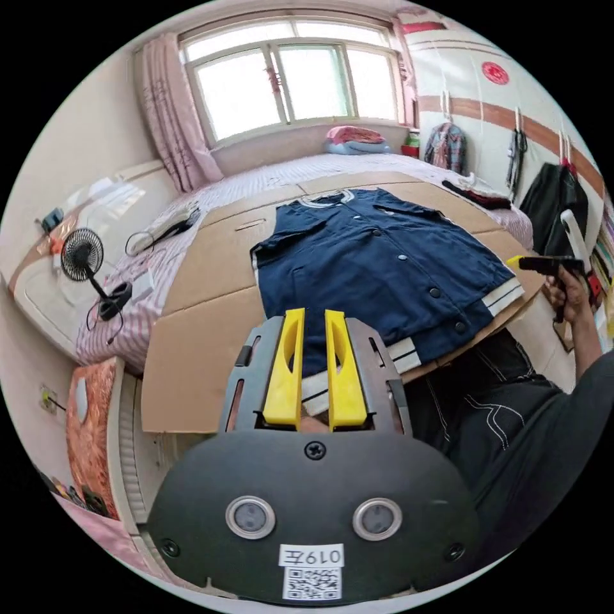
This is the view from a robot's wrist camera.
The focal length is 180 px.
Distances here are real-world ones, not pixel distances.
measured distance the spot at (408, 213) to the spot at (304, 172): 51 inches
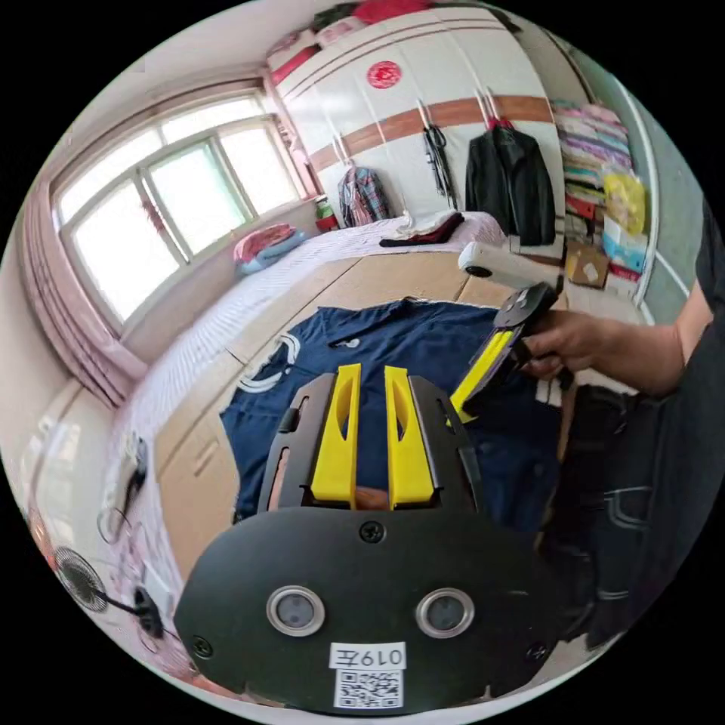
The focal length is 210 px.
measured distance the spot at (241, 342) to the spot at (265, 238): 72 inches
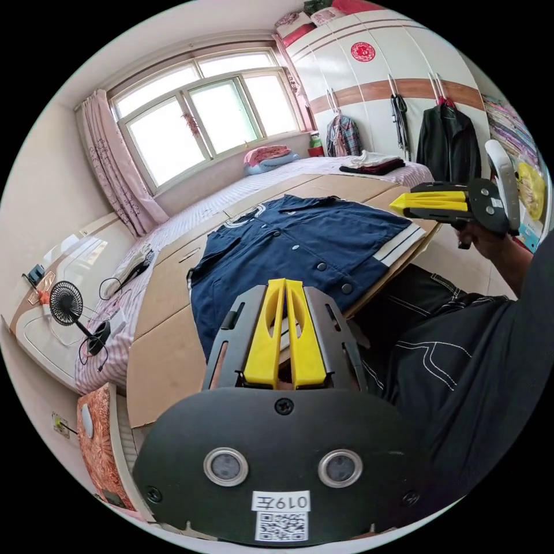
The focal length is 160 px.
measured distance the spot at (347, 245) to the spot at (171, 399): 24 inches
